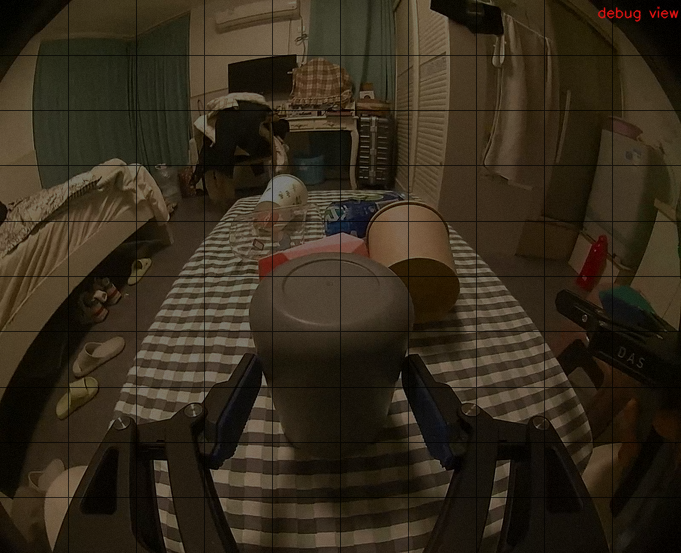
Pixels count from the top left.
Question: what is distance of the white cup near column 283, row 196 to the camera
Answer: About 36.1 cm

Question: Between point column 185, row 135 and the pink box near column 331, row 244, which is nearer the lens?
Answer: The pink box near column 331, row 244

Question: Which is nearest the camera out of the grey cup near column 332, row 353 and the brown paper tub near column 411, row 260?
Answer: The grey cup

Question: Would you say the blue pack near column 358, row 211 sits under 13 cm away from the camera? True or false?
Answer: False

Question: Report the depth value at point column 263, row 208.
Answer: About 34.9 cm

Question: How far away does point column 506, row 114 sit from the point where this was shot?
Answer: About 86.0 cm

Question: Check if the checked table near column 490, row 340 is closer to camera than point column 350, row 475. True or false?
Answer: False

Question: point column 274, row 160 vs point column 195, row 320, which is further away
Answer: Point column 274, row 160

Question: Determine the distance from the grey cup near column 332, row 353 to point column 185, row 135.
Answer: About 346.6 cm

